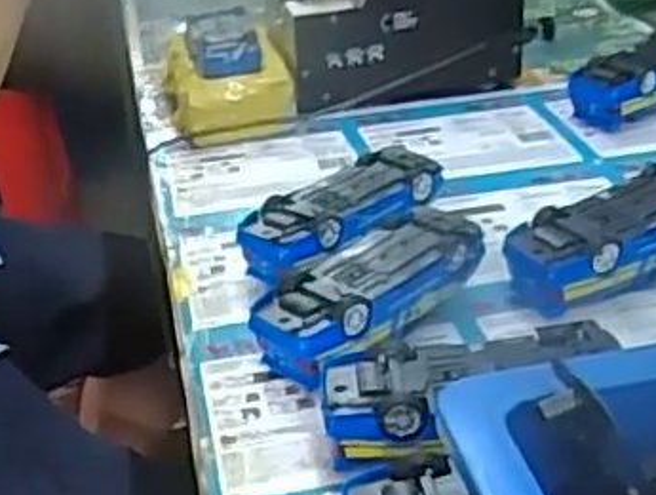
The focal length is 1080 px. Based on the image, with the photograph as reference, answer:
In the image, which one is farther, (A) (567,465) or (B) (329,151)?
(B) (329,151)

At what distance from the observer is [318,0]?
84.0 cm

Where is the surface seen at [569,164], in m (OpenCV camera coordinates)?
(0.160, -0.055, 0.730)

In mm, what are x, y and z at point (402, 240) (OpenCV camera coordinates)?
(39, -3, 567)

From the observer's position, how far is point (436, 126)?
82.9 cm

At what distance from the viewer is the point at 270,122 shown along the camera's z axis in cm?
80.6

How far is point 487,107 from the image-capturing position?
848mm

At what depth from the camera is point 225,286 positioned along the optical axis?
622 mm

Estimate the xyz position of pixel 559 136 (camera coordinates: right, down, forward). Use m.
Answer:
(0.166, -0.079, 0.784)

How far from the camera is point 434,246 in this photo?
560 mm

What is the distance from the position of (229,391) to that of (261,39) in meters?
0.385

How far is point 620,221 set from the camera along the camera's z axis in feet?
1.888

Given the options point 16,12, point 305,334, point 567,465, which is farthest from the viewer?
point 16,12

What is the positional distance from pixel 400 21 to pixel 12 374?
16.88 inches

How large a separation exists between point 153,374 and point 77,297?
14.3 centimetres

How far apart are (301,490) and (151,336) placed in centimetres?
65.9

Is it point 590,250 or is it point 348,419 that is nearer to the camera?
point 348,419

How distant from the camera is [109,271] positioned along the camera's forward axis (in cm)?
113.6

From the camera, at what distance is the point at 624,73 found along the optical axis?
2.543 ft

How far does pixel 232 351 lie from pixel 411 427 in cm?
14.3

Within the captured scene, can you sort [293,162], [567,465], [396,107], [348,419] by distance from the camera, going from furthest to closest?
1. [396,107]
2. [293,162]
3. [348,419]
4. [567,465]

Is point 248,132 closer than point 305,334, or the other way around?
point 305,334

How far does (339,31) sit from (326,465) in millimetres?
436
